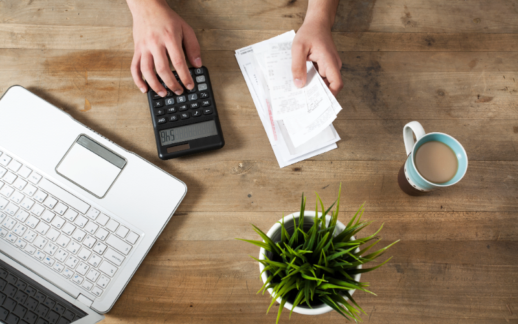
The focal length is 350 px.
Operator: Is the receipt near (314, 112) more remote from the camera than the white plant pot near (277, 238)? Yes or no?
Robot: yes
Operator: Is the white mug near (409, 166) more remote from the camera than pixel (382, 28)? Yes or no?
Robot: no
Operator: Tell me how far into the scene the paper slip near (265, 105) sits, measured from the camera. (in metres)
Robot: approx. 0.563 metres
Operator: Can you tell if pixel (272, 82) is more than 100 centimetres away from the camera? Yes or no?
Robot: no
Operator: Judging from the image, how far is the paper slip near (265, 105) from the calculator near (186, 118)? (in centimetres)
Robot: approx. 12.7 centimetres
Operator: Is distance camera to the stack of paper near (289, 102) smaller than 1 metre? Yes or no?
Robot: yes
